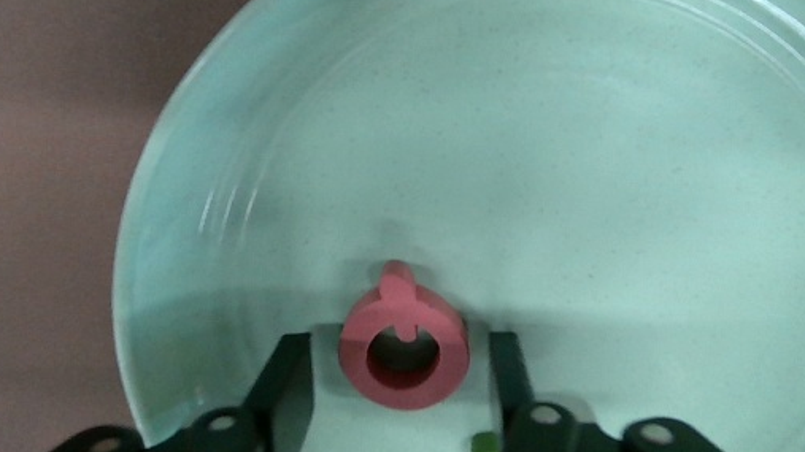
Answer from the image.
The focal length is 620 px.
Q1. Where is the plate at 631,105 vertically relative to where my hand is pointing, in the wrist camera image? No need to be exact.
A1. 7 cm up

Q2. Give the lateral move that would center the gripper on the plate at 631,105. No need to be exact.
A2. 6 cm to the right

